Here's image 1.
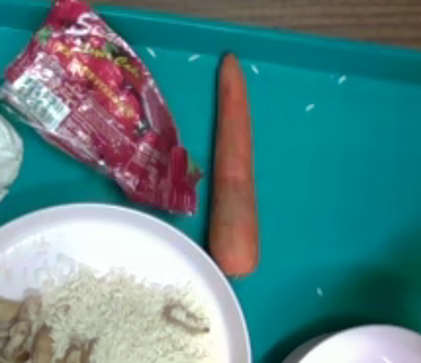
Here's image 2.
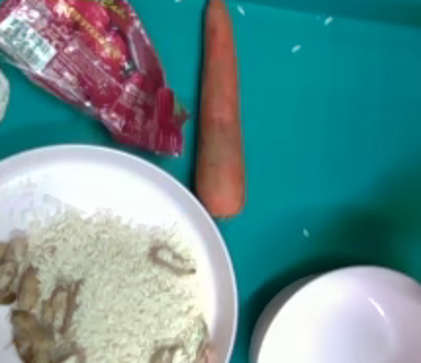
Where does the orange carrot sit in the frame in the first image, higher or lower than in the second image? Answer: lower
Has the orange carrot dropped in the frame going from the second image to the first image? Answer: yes
